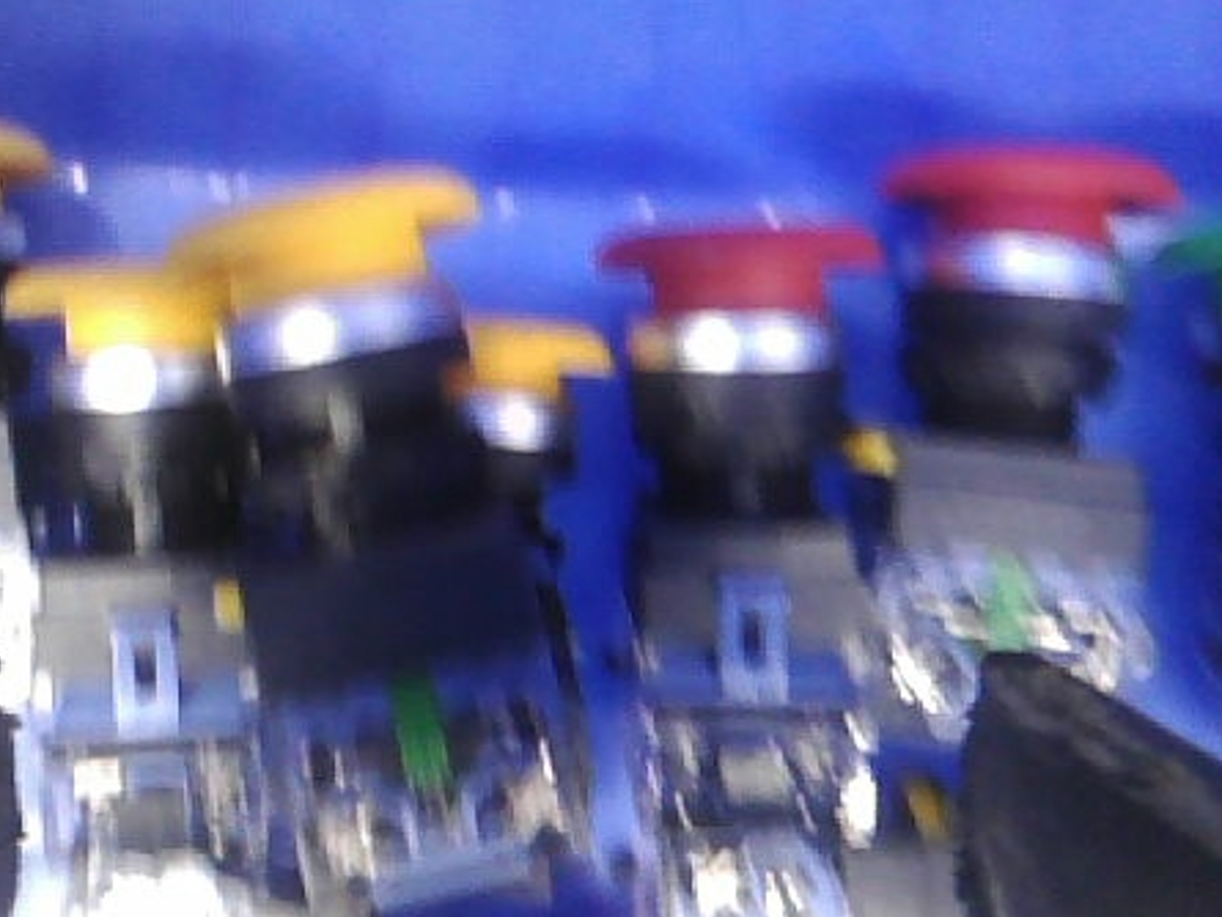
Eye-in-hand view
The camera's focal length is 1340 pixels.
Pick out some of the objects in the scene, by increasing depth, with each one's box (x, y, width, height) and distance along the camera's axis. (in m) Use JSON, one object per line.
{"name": "yellow push button switch", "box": [170, 167, 308, 146], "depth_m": 0.151}
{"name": "yellow push button switch", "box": [5, 261, 223, 96], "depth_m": 0.176}
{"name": "yellow push button switch", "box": [467, 316, 145, 85], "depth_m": 0.178}

